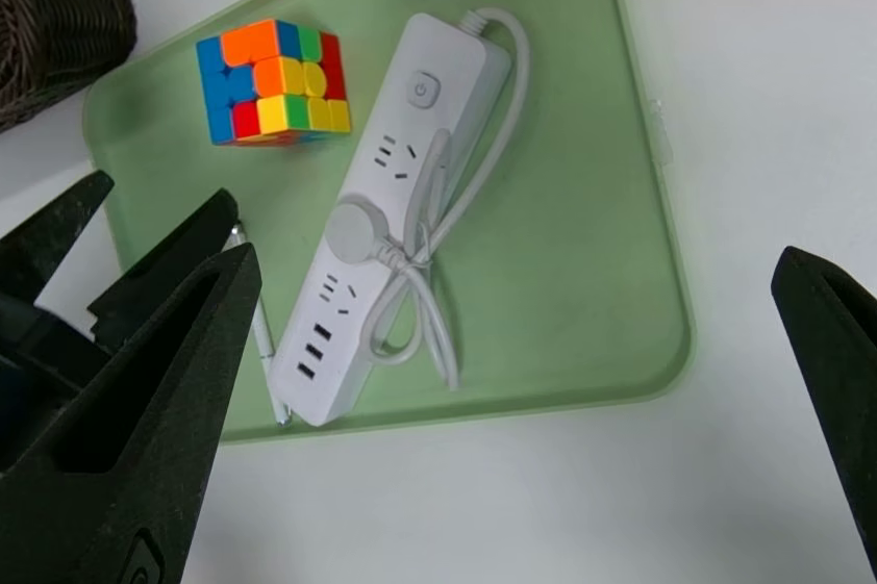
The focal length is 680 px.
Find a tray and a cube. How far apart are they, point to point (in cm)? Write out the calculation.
Tray: pixel (558, 272), depth ≈ 35.3 cm
Cube: pixel (271, 64), depth ≈ 34.4 cm
Difference across the image ≈ 18.2 cm
Depth difference = 35.3 − 34.4 = 0.9 cm
Straight-line distance = √(difference across the image² + depth difference²) = √(18.2² + 0.9²) = 18.2 cm
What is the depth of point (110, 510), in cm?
6.8
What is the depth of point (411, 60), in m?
0.34
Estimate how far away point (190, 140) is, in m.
0.46
